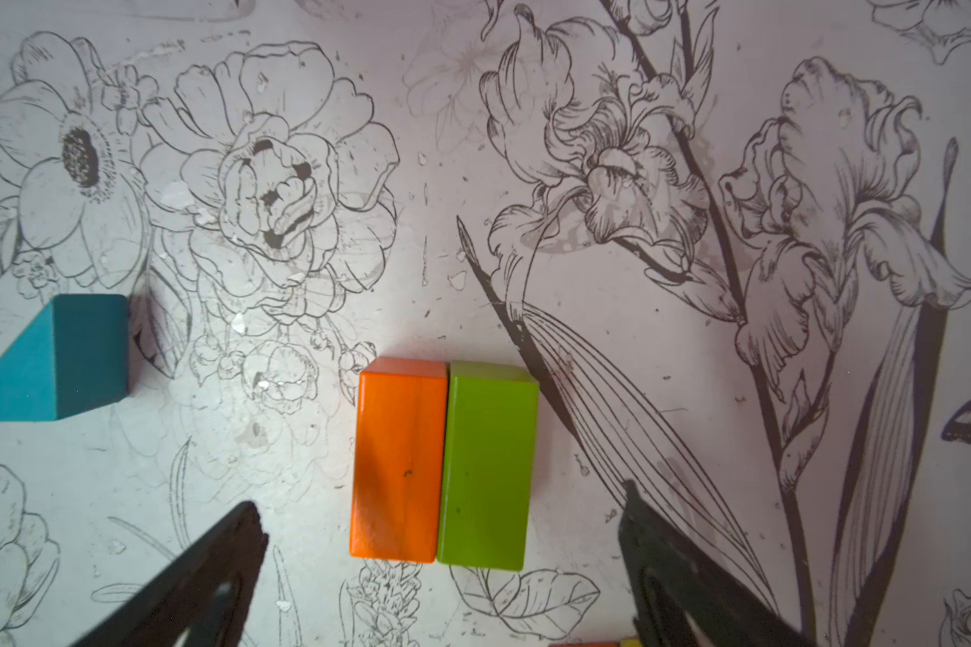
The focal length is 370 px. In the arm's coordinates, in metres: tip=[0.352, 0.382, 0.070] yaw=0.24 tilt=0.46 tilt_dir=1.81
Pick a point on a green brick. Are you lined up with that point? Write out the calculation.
Green brick: pixel (487, 464)
Going straight down, the gripper lands at: (440, 473)
Error right in the image ≈ 0.016 m
Error up in the image ≈ 0.003 m
Image right, in the arm's axes = (cos(yaw), sin(yaw)) = (cos(0.24), sin(0.24)) = (0.971, 0.238)
Image up, in the arm's axes = (-sin(yaw), cos(yaw)) = (-0.238, 0.971)
Move = error right × image right + error up × image up = 0.016 × (0.971, 0.238) + 0.003 × (-0.238, 0.971) = (0.015, 0.007) m
New position = tip + move = (0.352, 0.382) + (0.015, 0.007) = (0.367, 0.389) m
Length of the move = √(0.015² + 0.007²) = 0.017 m
Lined up (within 0.02 m)? 0.017 < 0.02, so yes
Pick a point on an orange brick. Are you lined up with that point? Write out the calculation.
Orange brick: pixel (398, 455)
Going straight down, the gripper lands at: (440, 473)
Error right in the image ≈ -0.014 m
Error up in the image ≈ 0.006 m
Image right, in the arm's axes = (cos(yaw), sin(yaw)) = (cos(0.24), sin(0.24)) = (0.971, 0.238)
Image up, in the arm's axes = (-sin(yaw), cos(yaw)) = (-0.238, 0.971)
Move = error right × image right + error up × image up = -0.014 × (0.971, 0.238) + 0.006 × (-0.238, 0.971) = (-0.015, 0.002) m
New position = tip + move = (0.352, 0.382) + (-0.015, 0.002) = (0.337, 0.384) m
Length of the move = √((-0.015)² + 0.002²) = 0.015 m
Lined up (within 0.02 m)? 0.015 < 0.02, so yes
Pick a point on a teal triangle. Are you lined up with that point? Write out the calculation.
Teal triangle: pixel (48, 361)
Going straight down, the gripper lands at: (440, 473)
Error right in the image ≈ -0.134 m
Error up in the image ≈ 0.034 m
Image right, in the arm's axes = (cos(yaw), sin(yaw)) = (cos(0.24), sin(0.24)) = (0.971, 0.238)
Image up, in the arm's axes = (-sin(yaw), cos(yaw)) = (-0.238, 0.971)
Move = error right × image right + error up × image up = -0.134 × (0.971, 0.238) + 0.034 × (-0.238, 0.971) = (-0.138, 0.001) m
New position = tip + move = (0.352, 0.382) + (-0.138, 0.001) = (0.214, 0.383) m
Length of the move = √((-0.138)² + 0.001²) = 0.138 m
Lined up (within 0.02 m)? 0.138 ≥ 0.02, so no
